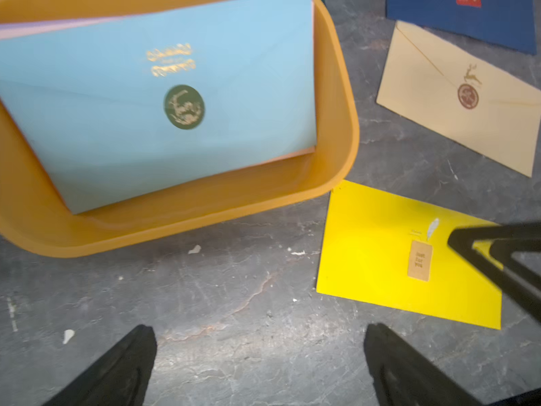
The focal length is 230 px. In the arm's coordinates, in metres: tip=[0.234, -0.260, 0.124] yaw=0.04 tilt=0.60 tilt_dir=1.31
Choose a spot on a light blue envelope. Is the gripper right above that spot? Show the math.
Light blue envelope: at (84, 95)
Going straight down, the gripper lands at: (233, 277)
Gap right in the image ~ -0.106 m
Gap up in the image ~ 0.125 m
Image right, in the arm's axes = (cos(yaw), sin(yaw)) = (cos(0.04), sin(0.04)) = (0.999, 0.040)
Image up, in the arm's axes = (-sin(yaw), cos(yaw)) = (-0.040, 0.999)
Move = gap right * image right + gap up * image up = -0.106 * (0.999, 0.040) + 0.125 * (-0.040, 0.999) = (-0.111, 0.121) m
New position = tip + move = (0.234, -0.260) + (-0.111, 0.121) = (0.123, -0.139) m
Distance to move = sqrt((-0.111)**2 + 0.121**2) = 0.164 m
Lined up (within 0.02 m)? 0.164 >= 0.02, so no
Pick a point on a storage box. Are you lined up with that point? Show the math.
Storage box: at (21, 203)
Going straight down, the gripper lands at: (233, 277)
Gap right in the image ~ -0.137 m
Gap up in the image ~ 0.057 m
Image right, in the arm's axes = (cos(yaw), sin(yaw)) = (cos(0.04), sin(0.04)) = (0.999, 0.040)
Image up, in the arm's axes = (-sin(yaw), cos(yaw)) = (-0.040, 0.999)
Move = gap right * image right + gap up * image up = -0.137 * (0.999, 0.040) + 0.057 * (-0.040, 0.999) = (-0.139, 0.051) m
New position = tip + move = (0.234, -0.260) + (-0.139, 0.051) = (0.095, -0.209) m
Distance to move = sqrt((-0.139)**2 + 0.051**2) = 0.148 m
Lined up (within 0.02 m)? 0.148 >= 0.02, so no
